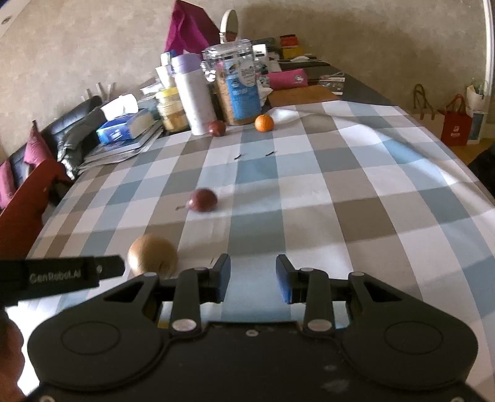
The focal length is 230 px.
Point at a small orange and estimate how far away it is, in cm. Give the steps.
Pixel: (263, 123)
Edge pixels: (254, 123), (274, 123)
Size in the image = 274 - 254 = 20 px
Real size ~ 4.1 cm
Distance = focal length * real size / size in the image = 230 * 4.1 / 20 = 47.1 cm
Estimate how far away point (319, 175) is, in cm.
32.4
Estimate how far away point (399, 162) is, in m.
0.313
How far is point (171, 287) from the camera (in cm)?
8.5
